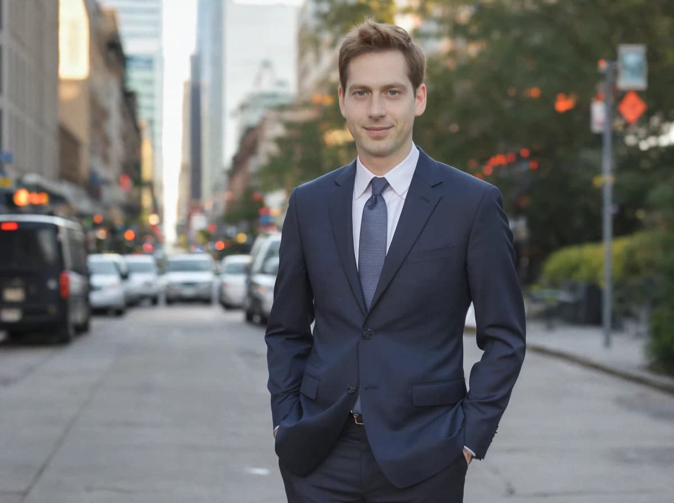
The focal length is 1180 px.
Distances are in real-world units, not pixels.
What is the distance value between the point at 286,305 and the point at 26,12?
174 ft

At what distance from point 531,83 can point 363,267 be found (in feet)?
80.2

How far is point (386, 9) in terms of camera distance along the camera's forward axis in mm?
33188

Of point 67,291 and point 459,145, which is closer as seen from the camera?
point 67,291

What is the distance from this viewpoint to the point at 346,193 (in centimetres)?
336

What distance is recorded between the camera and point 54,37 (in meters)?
62.9

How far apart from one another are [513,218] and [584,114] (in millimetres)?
7198

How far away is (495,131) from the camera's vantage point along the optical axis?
96.6 ft

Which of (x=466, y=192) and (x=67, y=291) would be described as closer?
(x=466, y=192)

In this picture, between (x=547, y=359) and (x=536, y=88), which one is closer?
(x=547, y=359)

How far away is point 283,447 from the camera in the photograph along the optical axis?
3.20 m

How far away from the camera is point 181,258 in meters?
42.3

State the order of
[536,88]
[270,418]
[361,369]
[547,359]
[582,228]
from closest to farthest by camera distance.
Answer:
[361,369]
[270,418]
[547,359]
[536,88]
[582,228]

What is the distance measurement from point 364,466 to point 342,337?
349 mm

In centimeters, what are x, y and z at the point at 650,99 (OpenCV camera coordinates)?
(732, -355, 2750)

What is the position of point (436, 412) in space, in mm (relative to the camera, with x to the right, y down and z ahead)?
(266, 430, 3141)

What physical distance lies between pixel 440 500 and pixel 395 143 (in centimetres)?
98

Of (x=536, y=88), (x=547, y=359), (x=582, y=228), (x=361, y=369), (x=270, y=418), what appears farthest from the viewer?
(x=582, y=228)

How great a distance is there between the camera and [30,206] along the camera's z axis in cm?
4519

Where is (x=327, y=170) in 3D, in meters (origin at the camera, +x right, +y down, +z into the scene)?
(-0.29, -2.43, 35.28)

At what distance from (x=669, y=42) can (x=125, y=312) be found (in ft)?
56.7

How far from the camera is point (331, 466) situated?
316cm

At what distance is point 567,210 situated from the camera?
116ft
